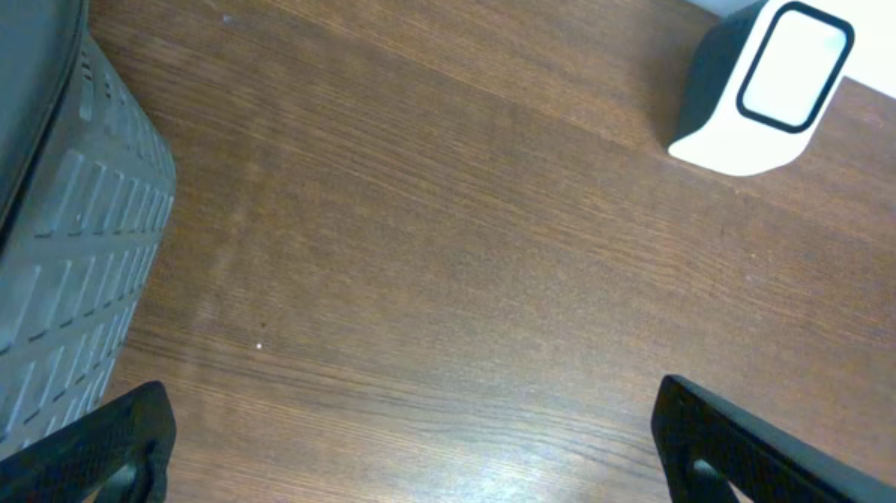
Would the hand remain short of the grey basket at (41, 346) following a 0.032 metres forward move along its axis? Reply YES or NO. YES
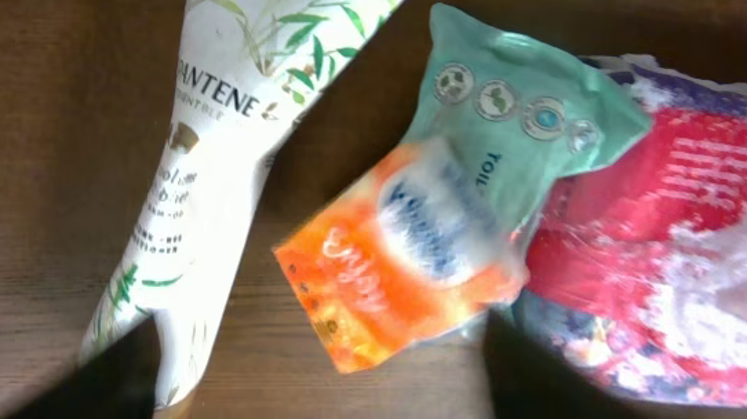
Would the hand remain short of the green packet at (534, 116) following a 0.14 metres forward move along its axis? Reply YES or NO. NO
